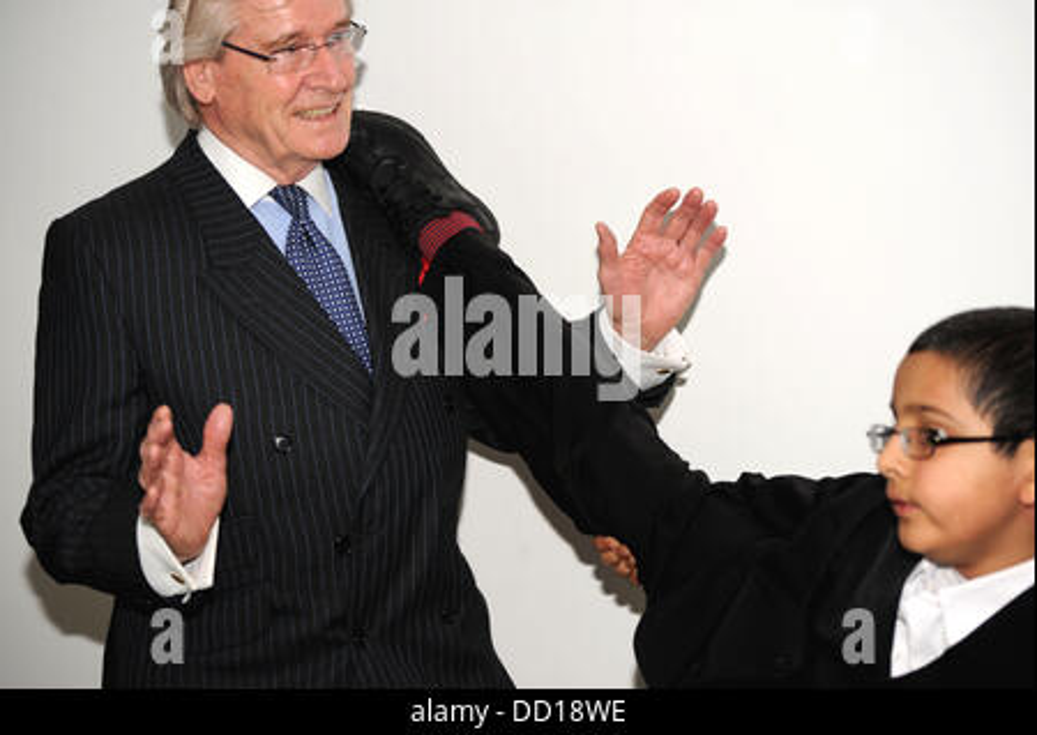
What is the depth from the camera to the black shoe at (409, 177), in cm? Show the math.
Edge pixels: (374, 111), (496, 245)
Actual size across the line of sight ≈ 30.8 cm
Size in pixels = √((496 - 374)² + (245 - 111)²) = 181 px
Focal length ≈ 1370 px
Depth = focal length · actual size / size in pixels = 1370 · 30.8 / 181 = 233.1 cm
